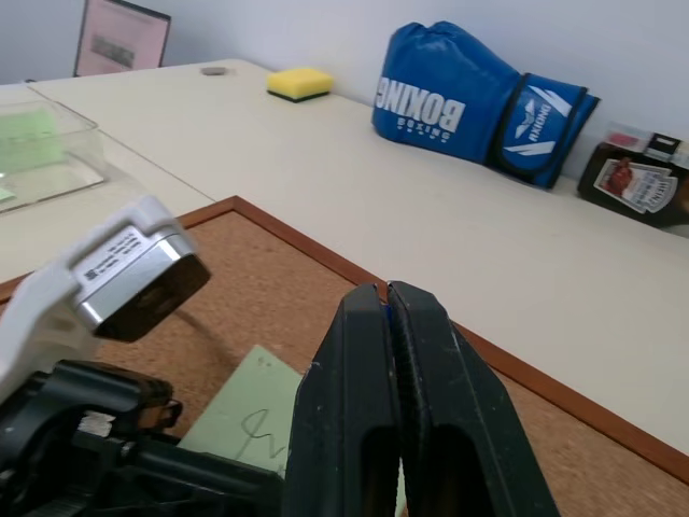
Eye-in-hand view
Question: Which is the far one, the spot at pixel (x=453, y=166) or the spot at pixel (x=236, y=437)?
Answer: the spot at pixel (x=453, y=166)

Question: In this image, which is closer: the spot at pixel (x=152, y=315) or the spot at pixel (x=417, y=382)?
Answer: the spot at pixel (x=417, y=382)

Question: Which is closest to the camera between the spot at pixel (x=394, y=57) and the spot at pixel (x=118, y=467)?
Answer: the spot at pixel (x=118, y=467)

Question: how far the spot at pixel (x=152, y=315) from the spot at pixel (x=453, y=166)
Answer: 481 mm

